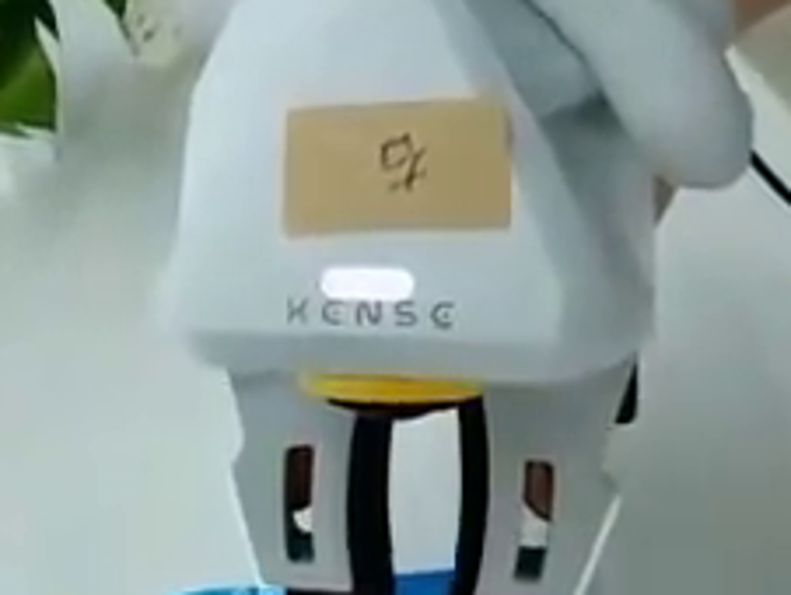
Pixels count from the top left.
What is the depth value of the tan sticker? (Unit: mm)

78

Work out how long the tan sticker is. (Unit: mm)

25

